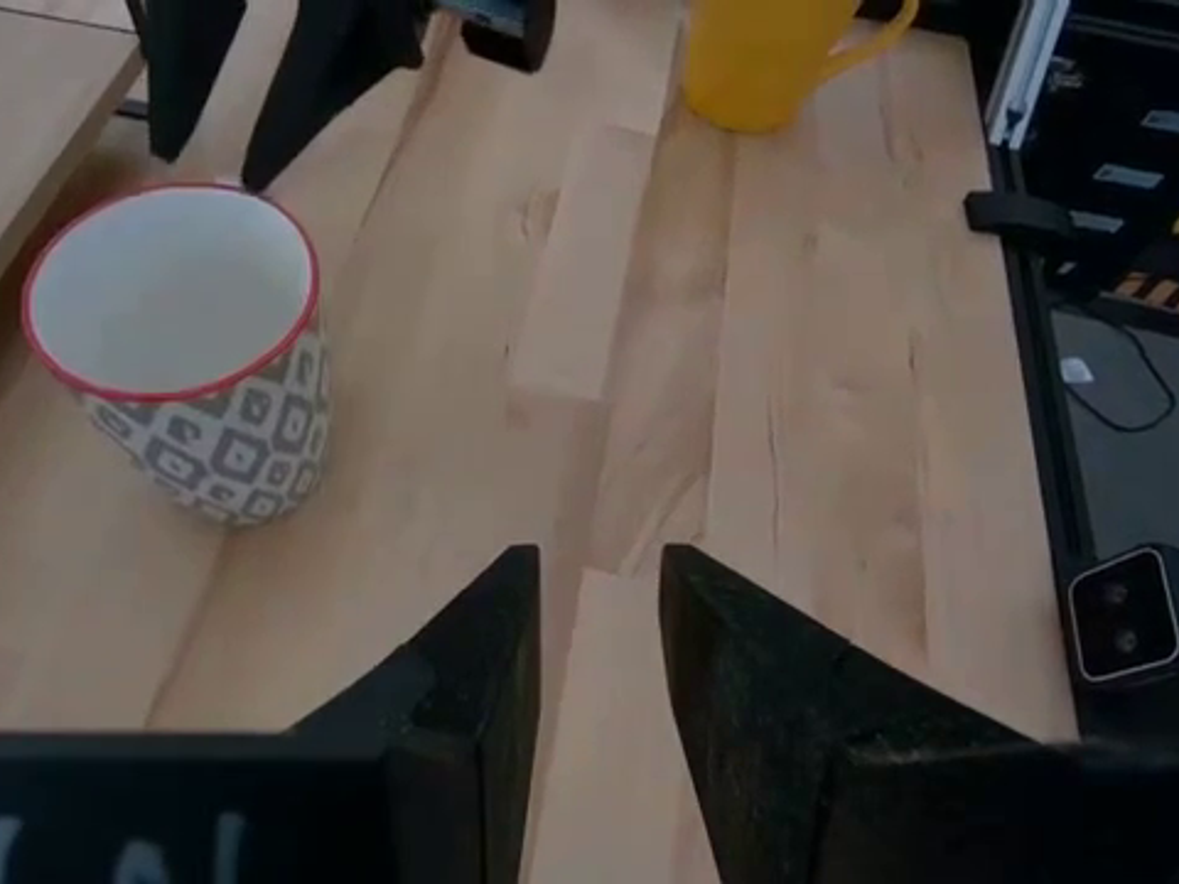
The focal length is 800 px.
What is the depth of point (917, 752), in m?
0.06
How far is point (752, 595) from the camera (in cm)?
8.8
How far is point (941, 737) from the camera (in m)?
0.06
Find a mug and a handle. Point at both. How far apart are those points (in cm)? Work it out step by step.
Mug: at (170, 305), depth ~ 25.7 cm
Handle: at (885, 38), depth ~ 42.7 cm
Offset across the image ~ 35.4 cm
Depth offset = 42.7 - 25.7 = 17.0 cm
Total distance = sqrt(offset across the image**2 + depth offset**2) = sqrt(35.4**2 + 17.0**2) = 39.3 cm
